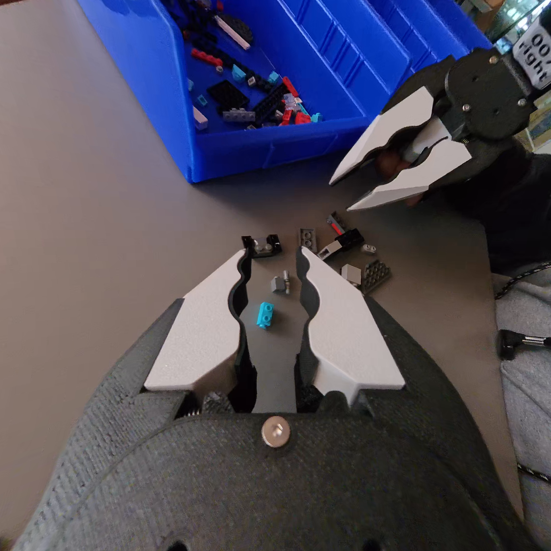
> how far away is the spot at pixel (193,386) from the camera in this shot
[centimeters]
6.3 cm or so.
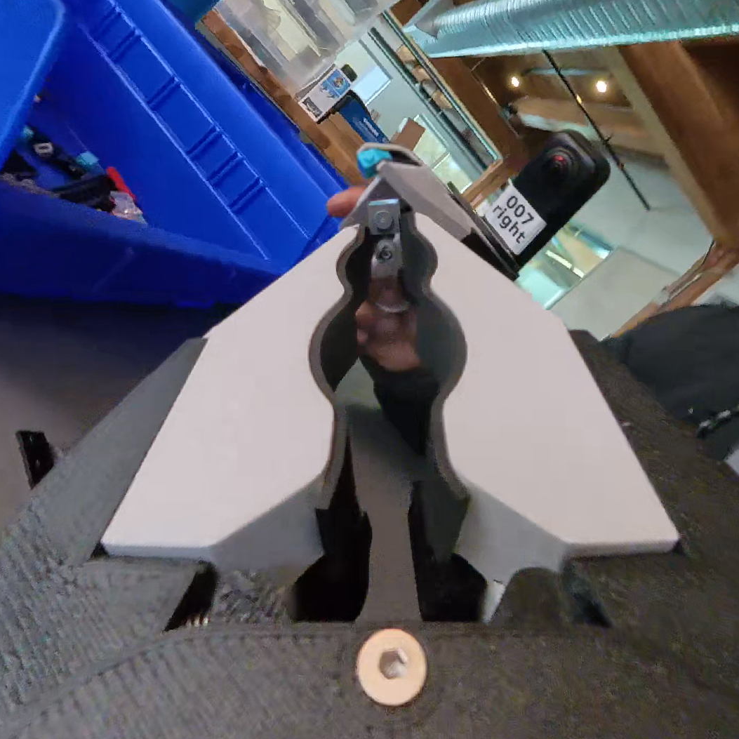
> how far away is the spot at pixel (326,333) from the camera in this shot
[centimeters]
9.7 cm or so.
